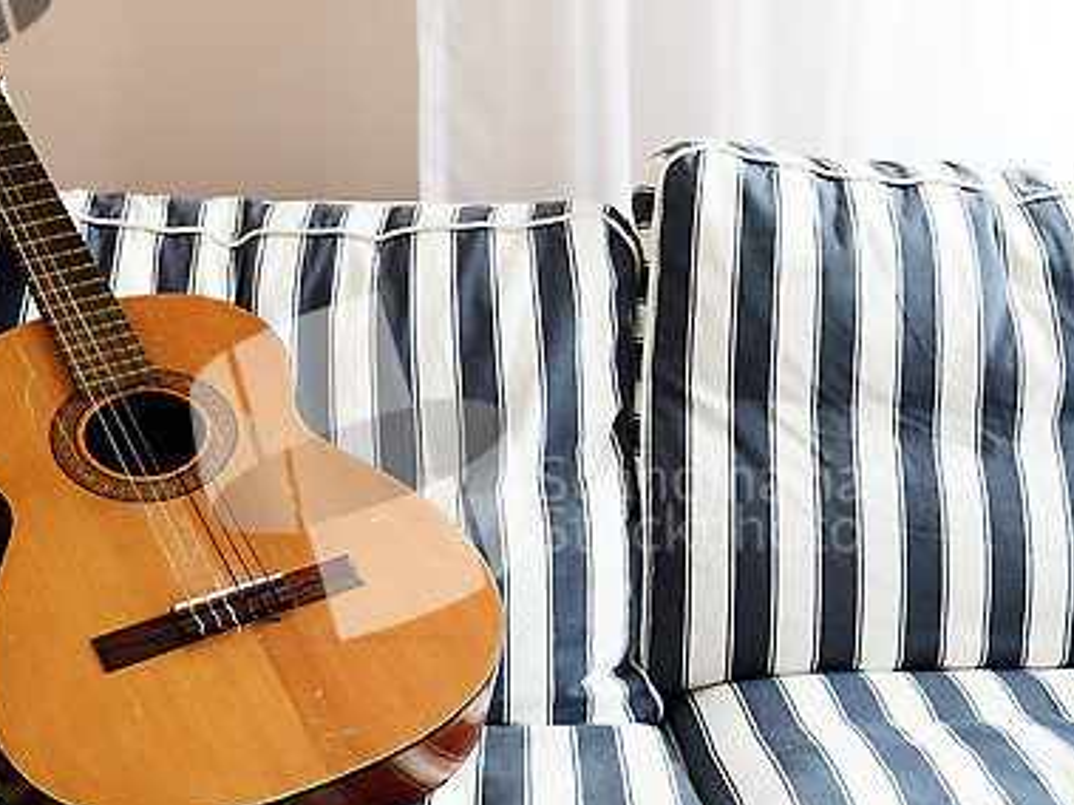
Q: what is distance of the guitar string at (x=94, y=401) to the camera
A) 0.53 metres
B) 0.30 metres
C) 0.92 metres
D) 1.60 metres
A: D) 1.60 metres
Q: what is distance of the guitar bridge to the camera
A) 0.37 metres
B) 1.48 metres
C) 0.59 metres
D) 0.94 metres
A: B) 1.48 metres
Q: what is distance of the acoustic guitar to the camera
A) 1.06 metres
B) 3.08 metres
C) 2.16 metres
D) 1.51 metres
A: D) 1.51 metres
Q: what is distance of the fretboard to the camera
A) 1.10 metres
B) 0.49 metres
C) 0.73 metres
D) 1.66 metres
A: D) 1.66 metres
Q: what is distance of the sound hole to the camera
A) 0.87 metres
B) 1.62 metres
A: B) 1.62 metres
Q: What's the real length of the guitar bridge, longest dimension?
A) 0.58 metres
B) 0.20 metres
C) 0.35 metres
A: B) 0.20 metres
